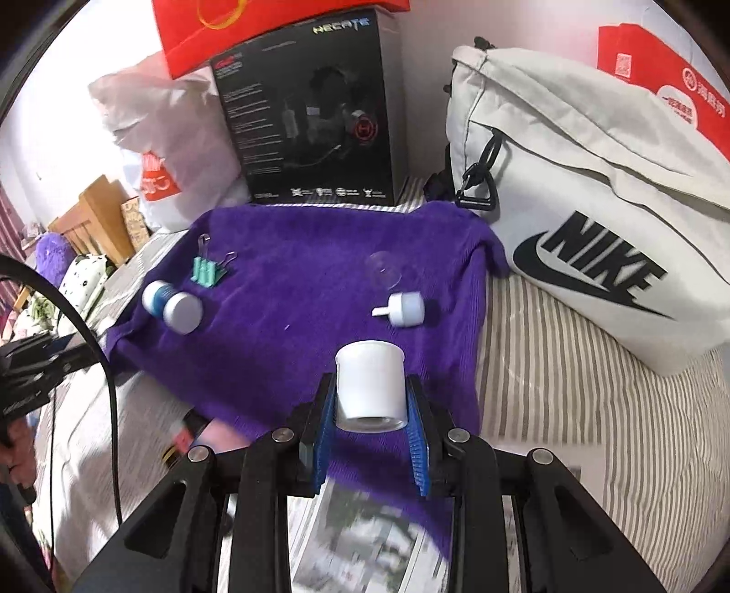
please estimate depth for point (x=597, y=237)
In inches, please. 5.4 inches
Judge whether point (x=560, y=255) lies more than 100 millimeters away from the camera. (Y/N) Y
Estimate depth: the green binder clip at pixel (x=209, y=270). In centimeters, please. 25.5 centimeters
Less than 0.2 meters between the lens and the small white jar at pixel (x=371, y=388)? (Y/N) Y
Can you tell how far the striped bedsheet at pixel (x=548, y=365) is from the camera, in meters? 0.175 meters
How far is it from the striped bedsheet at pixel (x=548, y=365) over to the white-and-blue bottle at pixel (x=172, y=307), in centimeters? 31.0 centimeters
